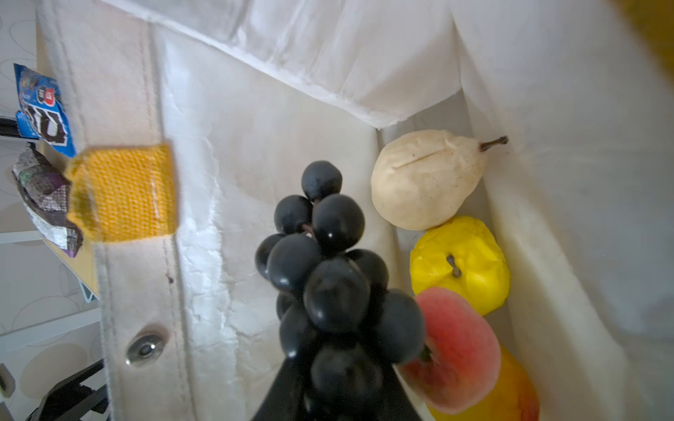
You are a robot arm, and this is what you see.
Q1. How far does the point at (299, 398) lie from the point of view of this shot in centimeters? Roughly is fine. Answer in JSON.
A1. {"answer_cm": 6}

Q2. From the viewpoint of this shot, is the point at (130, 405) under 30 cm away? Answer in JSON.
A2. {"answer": true}

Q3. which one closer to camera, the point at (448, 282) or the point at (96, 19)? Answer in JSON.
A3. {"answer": "point at (96, 19)"}

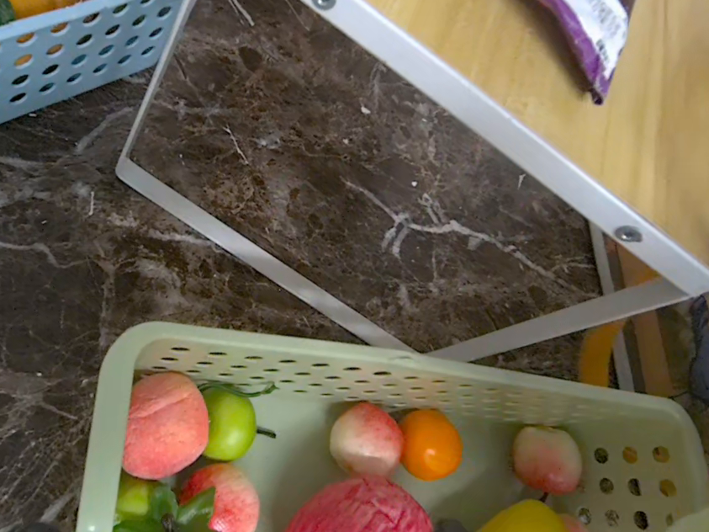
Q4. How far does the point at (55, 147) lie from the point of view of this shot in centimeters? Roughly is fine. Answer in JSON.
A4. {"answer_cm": 26}

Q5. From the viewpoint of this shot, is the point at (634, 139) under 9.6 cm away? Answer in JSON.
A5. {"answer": false}

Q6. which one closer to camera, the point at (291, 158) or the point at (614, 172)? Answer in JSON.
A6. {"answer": "point at (614, 172)"}

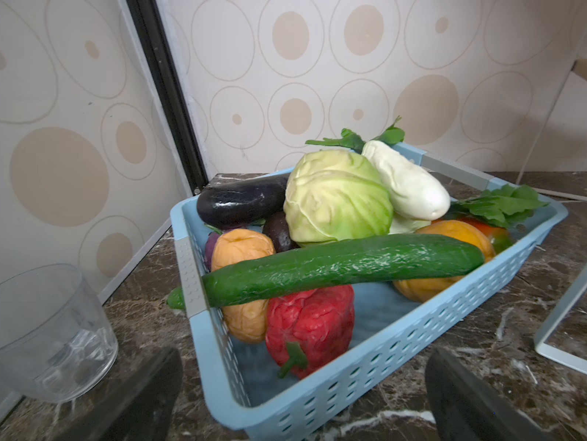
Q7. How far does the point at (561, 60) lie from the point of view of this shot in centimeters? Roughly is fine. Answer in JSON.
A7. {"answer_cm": 35}

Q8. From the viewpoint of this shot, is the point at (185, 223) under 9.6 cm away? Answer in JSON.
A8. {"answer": false}

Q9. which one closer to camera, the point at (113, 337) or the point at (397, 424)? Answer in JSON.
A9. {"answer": "point at (397, 424)"}

